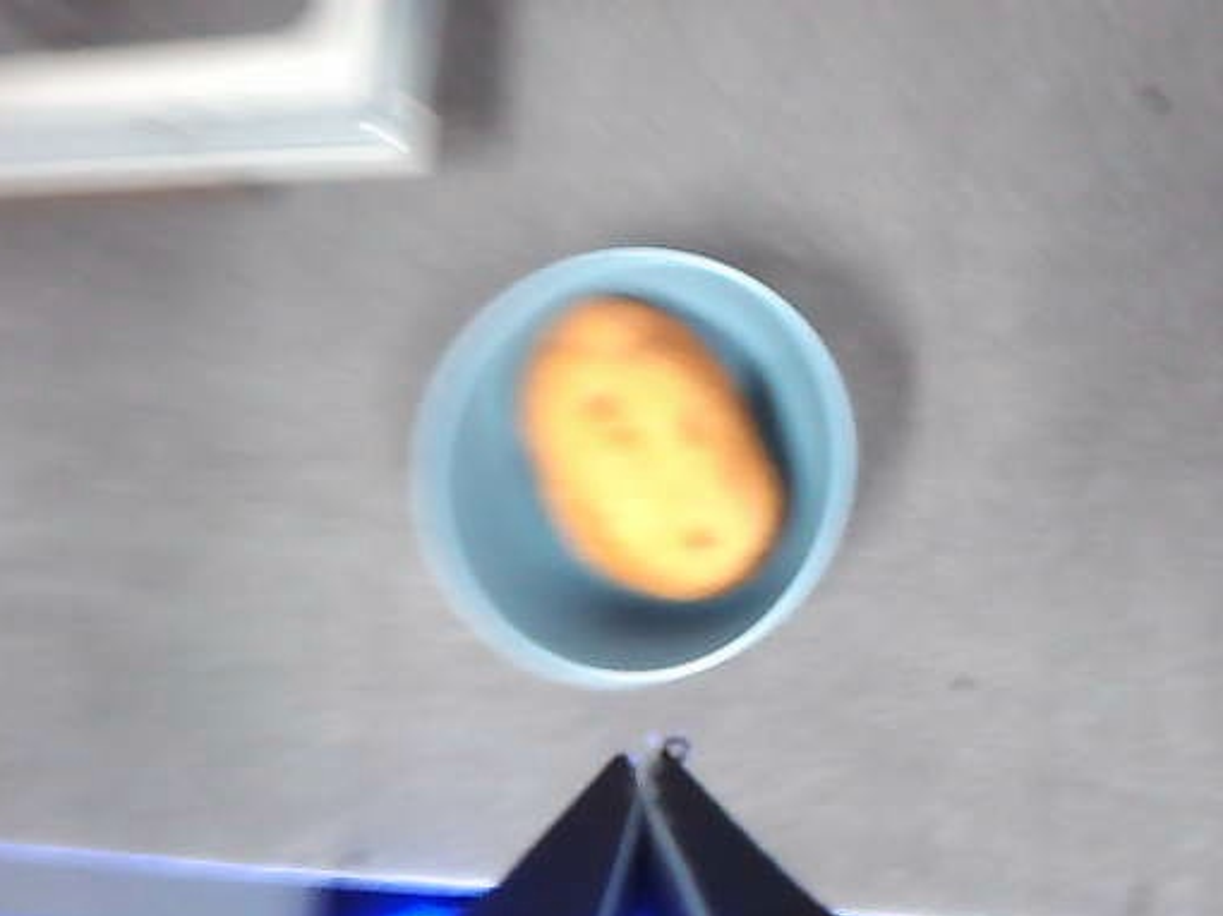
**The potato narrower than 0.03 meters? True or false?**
false

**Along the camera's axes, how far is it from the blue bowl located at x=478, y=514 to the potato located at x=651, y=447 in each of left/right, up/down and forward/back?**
right: 0.052 meters, then up: 0.017 meters, then back: 0.029 meters

